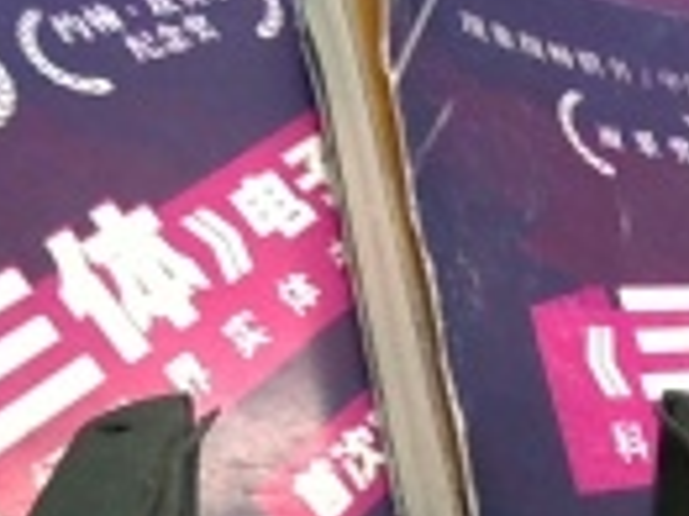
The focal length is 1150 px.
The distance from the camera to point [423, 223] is 0.133 m.
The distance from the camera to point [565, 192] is 0.151 m.
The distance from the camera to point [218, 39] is 0.155 m.
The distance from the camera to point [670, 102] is 0.173 m.
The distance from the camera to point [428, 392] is 0.125 m.
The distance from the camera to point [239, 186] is 0.142 m.
